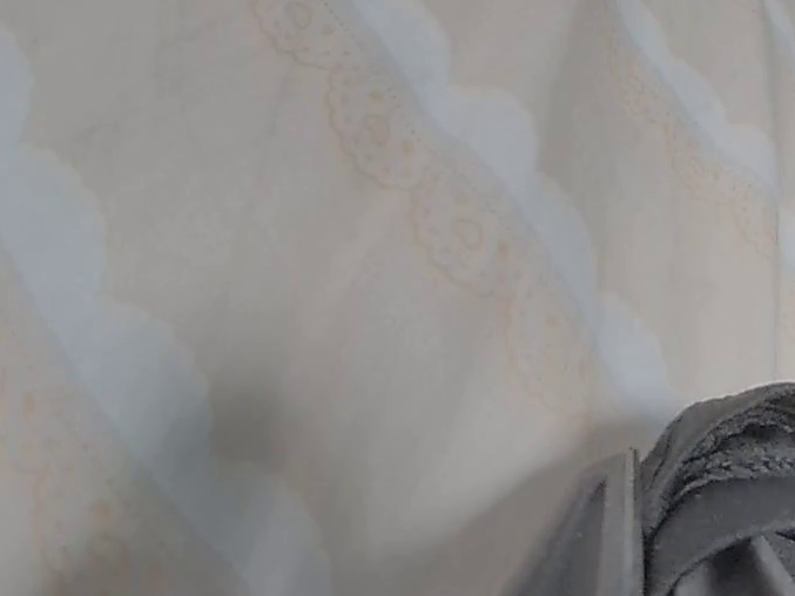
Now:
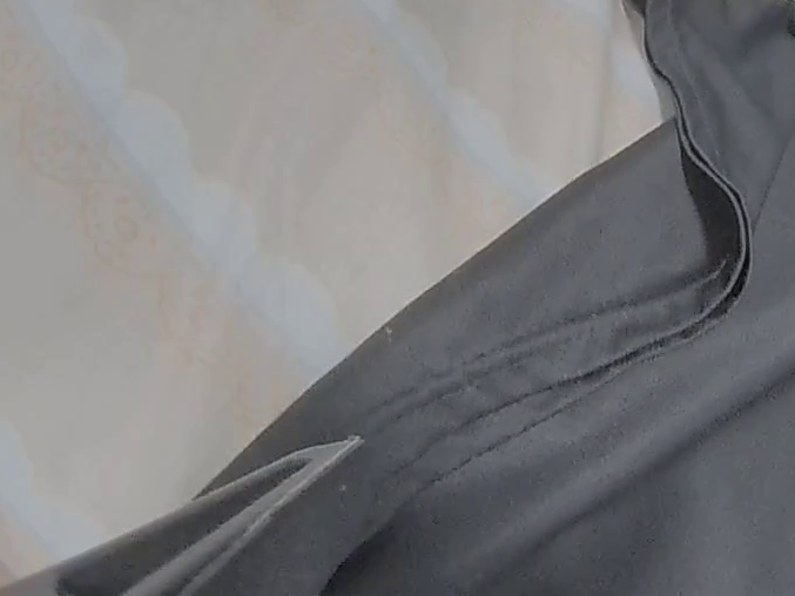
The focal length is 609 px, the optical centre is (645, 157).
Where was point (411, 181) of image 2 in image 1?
[552, 453]
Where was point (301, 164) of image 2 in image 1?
[392, 441]
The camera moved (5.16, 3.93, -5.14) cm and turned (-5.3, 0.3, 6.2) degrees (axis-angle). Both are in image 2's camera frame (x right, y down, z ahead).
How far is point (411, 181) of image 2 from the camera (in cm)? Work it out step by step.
Match in image 1: (552, 453)
Lens distortion: too large to triangulate
Estimated depth ≈ 16.0 cm
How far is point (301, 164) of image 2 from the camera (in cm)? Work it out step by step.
Match in image 1: (392, 441)
Lens distortion: too large to triangulate
Estimated depth ≈ 14.3 cm
